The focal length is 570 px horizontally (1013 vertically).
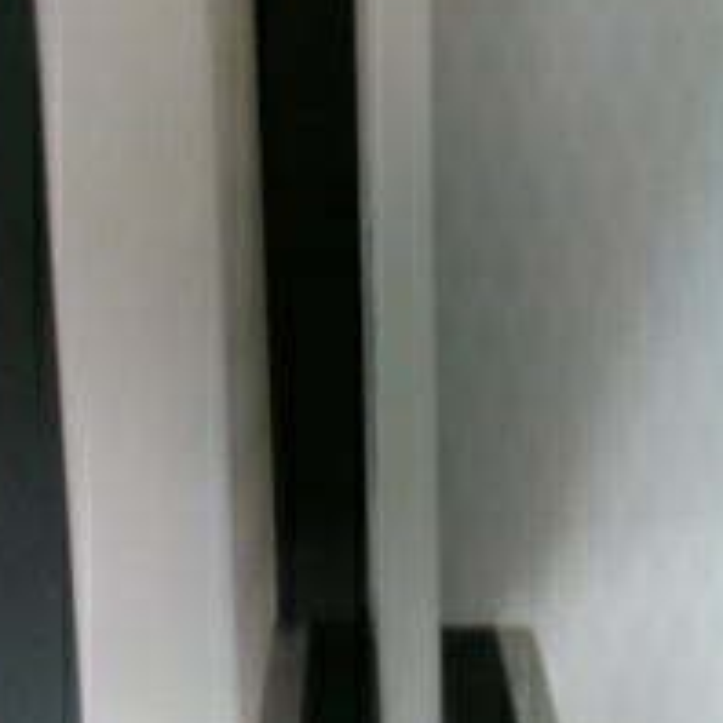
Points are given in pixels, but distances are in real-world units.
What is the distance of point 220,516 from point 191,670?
0.49 inches

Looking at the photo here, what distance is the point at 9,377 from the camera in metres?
0.100

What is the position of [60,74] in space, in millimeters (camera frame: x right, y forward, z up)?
(-37, 70, 20)

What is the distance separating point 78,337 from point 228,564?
0.082 ft

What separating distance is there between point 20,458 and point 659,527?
0.337 ft

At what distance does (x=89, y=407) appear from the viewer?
74mm

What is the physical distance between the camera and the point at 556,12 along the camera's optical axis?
0.245ft

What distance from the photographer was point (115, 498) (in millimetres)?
75

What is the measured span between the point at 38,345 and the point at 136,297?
0.038 m

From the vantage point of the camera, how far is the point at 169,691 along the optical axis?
77 mm

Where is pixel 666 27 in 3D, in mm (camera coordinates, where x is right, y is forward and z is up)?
(48, 91, 30)

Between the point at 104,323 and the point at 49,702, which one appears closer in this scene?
the point at 104,323

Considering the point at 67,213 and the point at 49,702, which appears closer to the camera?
the point at 67,213

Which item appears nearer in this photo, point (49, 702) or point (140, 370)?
point (140, 370)

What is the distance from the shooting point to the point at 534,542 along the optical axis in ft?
0.267

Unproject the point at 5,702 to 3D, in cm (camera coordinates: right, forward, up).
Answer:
(-6.5, 10.5, -3.5)

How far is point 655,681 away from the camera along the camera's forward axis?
8.2 cm

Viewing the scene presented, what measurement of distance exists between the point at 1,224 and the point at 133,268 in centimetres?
4.1

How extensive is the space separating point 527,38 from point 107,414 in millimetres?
61

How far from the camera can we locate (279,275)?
76mm

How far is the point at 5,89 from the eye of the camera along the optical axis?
0.096 metres
